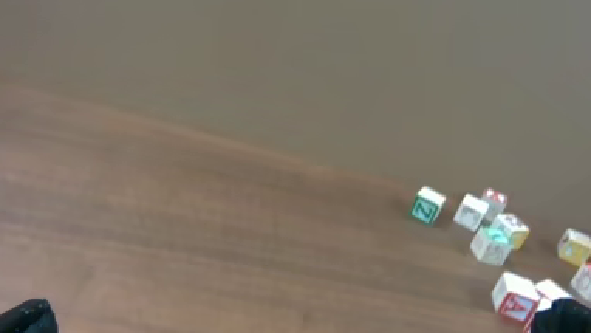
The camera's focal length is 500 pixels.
how far apart point [432, 68] and point [364, 181]
Give it in inches. 6.5 inches
For my depth test, please say which of point [582, 87] and point [225, 332] is the farther object. Point [582, 87]
Check which of point [432, 68] and point [305, 245] is farther from the camera. Point [432, 68]
